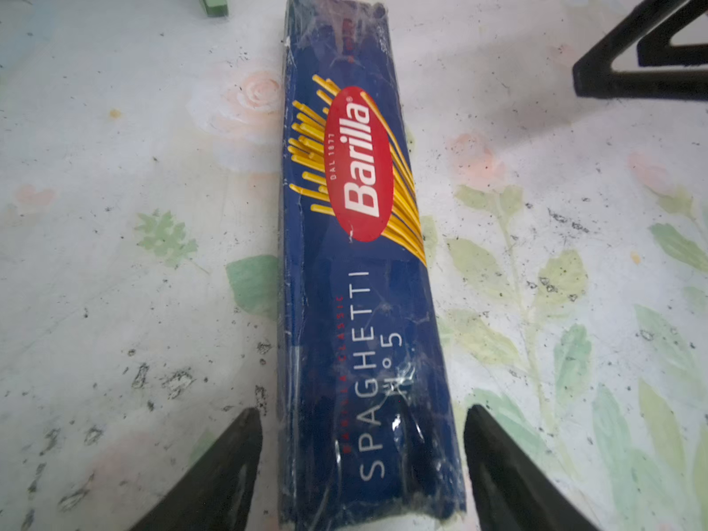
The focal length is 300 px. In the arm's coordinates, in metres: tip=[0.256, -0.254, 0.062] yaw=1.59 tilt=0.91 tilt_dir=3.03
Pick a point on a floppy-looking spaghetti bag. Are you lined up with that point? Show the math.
Floppy-looking spaghetti bag: pixel (368, 445)
Where the gripper would land if lowered straight down: (357, 426)
Error right in the image: about 0.004 m
Error up in the image: about -0.005 m
Image right, in the arm's axes = (cos(yaw), sin(yaw)) = (cos(1.59), sin(1.59)) = (-0.019, 1.000)
Image up, in the arm's axes = (-sin(yaw), cos(yaw)) = (-1.000, -0.019)
Move = error right * image right + error up * image up = 0.004 * (-0.019, 1.000) + (-0.005) * (-1.000, -0.019) = (0.005, 0.004) m
Target = tip + move = (0.256, -0.254) + (0.005, 0.004) = (0.261, -0.250) m
Distance to move = sqrt(0.005^2 + 0.004^2) = 0.006 m
Lined up (within 0.02 m)? 0.006 < 0.02, so yes
